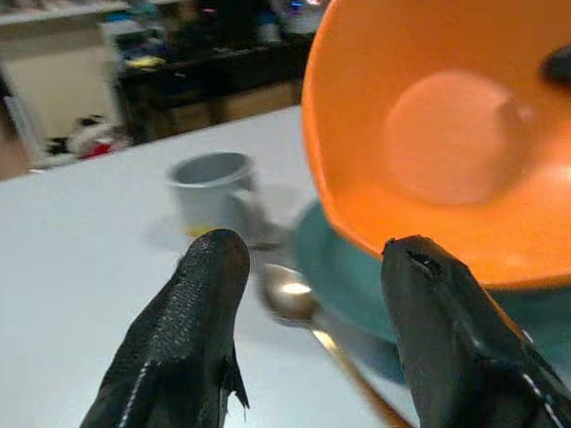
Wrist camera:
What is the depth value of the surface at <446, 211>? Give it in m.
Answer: 0.24 m
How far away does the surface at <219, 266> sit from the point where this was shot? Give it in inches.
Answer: 3 in
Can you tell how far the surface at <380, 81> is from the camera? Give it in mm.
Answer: 251 mm
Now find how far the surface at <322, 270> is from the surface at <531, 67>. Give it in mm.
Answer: 192 mm
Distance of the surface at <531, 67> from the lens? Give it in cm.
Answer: 24 cm
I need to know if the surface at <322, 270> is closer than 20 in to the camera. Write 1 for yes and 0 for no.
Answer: 1
